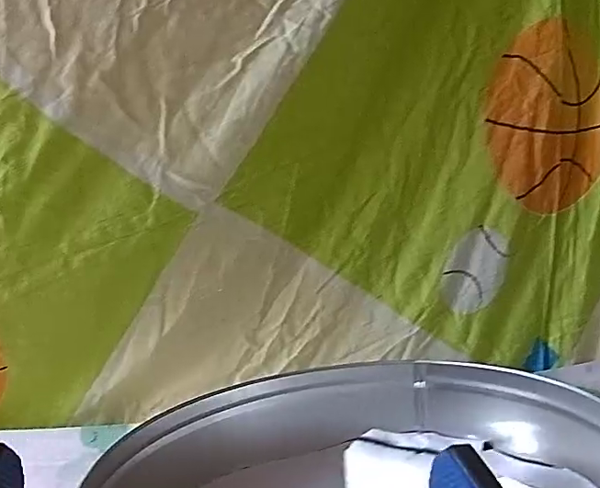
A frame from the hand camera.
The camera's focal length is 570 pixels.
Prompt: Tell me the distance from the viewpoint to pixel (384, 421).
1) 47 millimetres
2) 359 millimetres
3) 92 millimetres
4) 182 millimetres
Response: 2

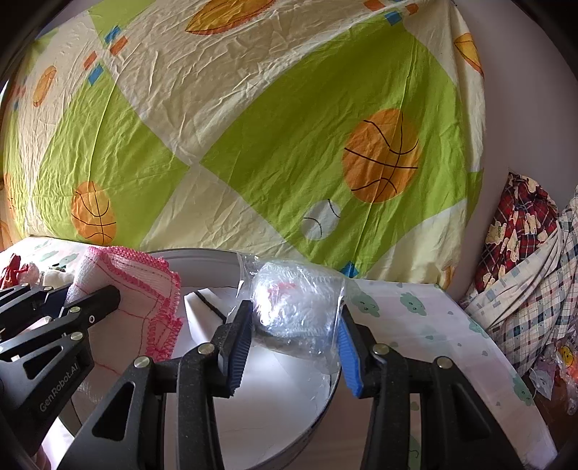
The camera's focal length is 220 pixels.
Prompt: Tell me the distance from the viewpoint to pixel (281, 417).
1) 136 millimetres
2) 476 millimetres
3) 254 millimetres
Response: 1

